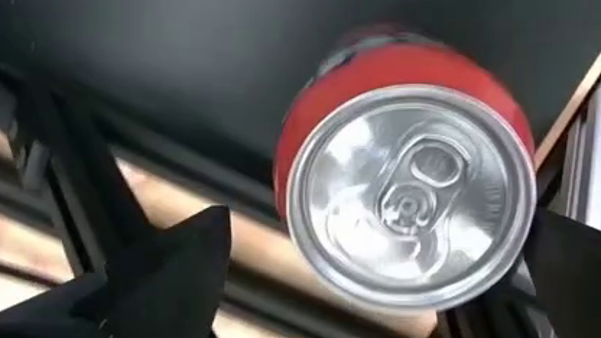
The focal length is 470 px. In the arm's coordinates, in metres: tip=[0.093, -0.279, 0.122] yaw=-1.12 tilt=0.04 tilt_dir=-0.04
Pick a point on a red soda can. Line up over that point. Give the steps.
Red soda can: pixel (408, 192)
Where the gripper would land: (375, 226)
Offset right in the picture ≈ 0.007 m
Offset up in the picture ≈ 0.010 m
Picture right, in the arm's axes = (cos(yaw), sin(yaw)) = (cos(-1.12), sin(-1.12)) = (0.436, -0.900)
Picture up, in the arm's axes = (-sin(yaw), cos(yaw)) = (0.900, 0.436)
Move = offset right * picture right + offset up * picture up = 0.007 * (0.436, -0.900) + 0.010 * (0.900, 0.436) = (0.012, -0.002) m
Goal = tip + move = (0.093, -0.279) + (0.012, -0.002) = (0.105, -0.281) m
Distance to move = sqrt(0.012^2 + (-0.002)^2) = 0.012 m
Lined up before the move (within 0.02 m)? 0.012 < 0.02, so yes
